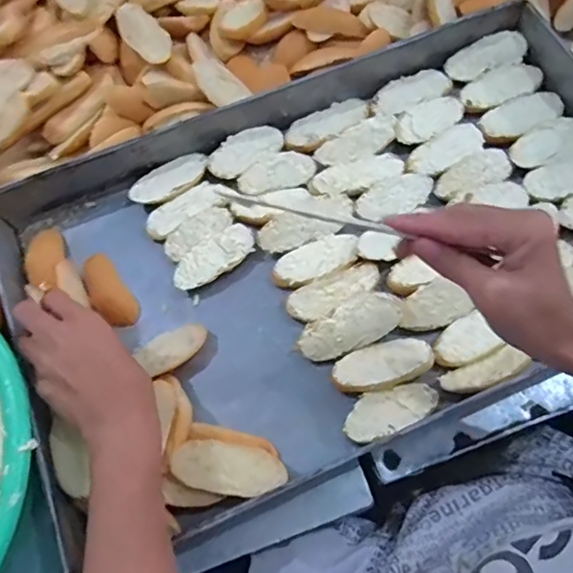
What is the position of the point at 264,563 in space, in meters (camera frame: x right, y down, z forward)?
(-0.018, 0.238, 0.475)

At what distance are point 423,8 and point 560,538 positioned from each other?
0.56 m

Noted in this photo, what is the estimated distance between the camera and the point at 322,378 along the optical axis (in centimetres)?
49.8

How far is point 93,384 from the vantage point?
0.42m

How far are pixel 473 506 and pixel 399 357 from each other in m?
0.14

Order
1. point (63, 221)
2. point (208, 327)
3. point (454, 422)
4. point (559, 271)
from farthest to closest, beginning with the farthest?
point (63, 221) → point (208, 327) → point (454, 422) → point (559, 271)

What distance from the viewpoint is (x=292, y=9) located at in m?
0.65

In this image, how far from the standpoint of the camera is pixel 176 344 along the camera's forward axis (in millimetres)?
513

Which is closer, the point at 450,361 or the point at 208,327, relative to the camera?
the point at 450,361

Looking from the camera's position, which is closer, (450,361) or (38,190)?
(450,361)

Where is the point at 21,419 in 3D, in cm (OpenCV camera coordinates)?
(-18.9, 9.6, 40.6)

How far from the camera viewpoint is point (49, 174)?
547 mm

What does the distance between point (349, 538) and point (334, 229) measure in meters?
0.29

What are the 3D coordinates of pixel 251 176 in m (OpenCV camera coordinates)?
(-0.035, -0.113, 0.573)

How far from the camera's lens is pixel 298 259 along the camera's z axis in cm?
53.0

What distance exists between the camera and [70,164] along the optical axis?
547mm

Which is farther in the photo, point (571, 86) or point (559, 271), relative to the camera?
point (571, 86)

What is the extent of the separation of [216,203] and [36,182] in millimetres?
171

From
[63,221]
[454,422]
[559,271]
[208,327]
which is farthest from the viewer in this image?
[63,221]

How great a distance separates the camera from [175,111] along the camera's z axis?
594 mm

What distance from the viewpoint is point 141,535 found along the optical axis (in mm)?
354

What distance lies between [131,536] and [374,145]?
42.1cm

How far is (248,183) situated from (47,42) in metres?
0.26
